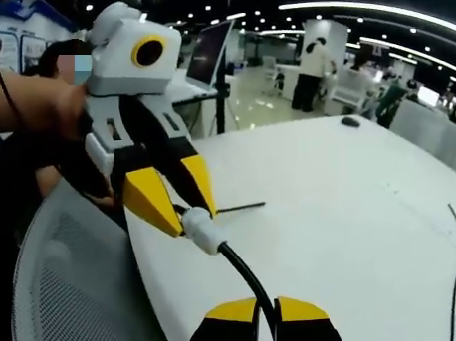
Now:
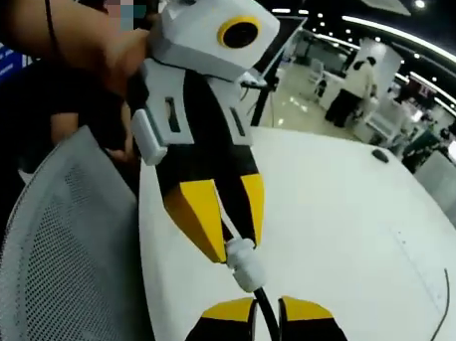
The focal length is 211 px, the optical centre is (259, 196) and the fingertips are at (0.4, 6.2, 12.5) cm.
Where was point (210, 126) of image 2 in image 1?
[147, 131]
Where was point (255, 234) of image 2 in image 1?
[208, 205]
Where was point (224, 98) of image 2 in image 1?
[156, 108]
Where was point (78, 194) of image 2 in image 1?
[71, 238]
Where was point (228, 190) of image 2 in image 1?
[174, 174]
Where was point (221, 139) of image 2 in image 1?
[159, 138]
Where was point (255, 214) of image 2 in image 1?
[202, 187]
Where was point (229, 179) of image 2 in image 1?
[173, 166]
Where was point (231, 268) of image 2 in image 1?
[191, 238]
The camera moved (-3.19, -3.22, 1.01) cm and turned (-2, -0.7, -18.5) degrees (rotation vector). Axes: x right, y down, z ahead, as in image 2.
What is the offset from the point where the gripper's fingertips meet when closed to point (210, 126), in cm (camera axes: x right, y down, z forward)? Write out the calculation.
In image 1: (147, 131)
Lens distortion: too large to triangulate
Depth by eye: about 13.1 cm
Right of the camera: about -3.2 cm
Down from the camera: about -4.6 cm
From the fingertips = (right, down, depth) - fingertips = (-3.2, -4.6, 13.1) - (0.4, 6.2, 12.5) = (-3.6, -10.8, 0.6) cm
Between the fingers? no
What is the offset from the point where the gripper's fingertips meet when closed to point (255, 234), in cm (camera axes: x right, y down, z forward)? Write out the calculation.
In image 1: (208, 205)
Lens distortion: small
With the camera's turn undone = (208, 205) rotated by (2, 0.7, 18.5) degrees = (212, 182)
Shift in y = 182 - 234 = -52 px
Pixels from centre = 182 - 196 = -14 px
Depth = (focal length * move down - pixels from centre * move ahead) / shift = (211 * (-3.22) - (-14) * 1.01) / (-52) = (-679.42 - (-14.14)) / (-52) = -665.28 / (-52) = 12.8 cm
Right of the camera = (x - centre x) * depth / focal length = (255 - 259) * 12.8 / 211 = -0.2 cm
Down from the camera = (y - centre y) * depth / focal length = (234 - 196) * 12.8 / 211 = 2.3 cm
From the fingertips = (right, down, depth) - fingertips = (-0.2, 2.3, 12.8) - (0.4, 6.2, 12.5) = (-0.6, -3.9, 0.3) cm
Between the fingers? no
